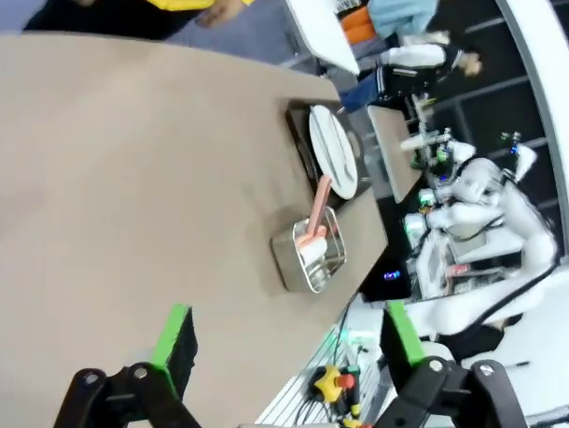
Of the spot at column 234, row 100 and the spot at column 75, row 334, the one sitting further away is the spot at column 234, row 100.
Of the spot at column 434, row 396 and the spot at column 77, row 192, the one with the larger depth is the spot at column 77, row 192.
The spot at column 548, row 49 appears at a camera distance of 273cm.
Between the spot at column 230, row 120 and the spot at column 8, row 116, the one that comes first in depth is the spot at column 8, row 116.
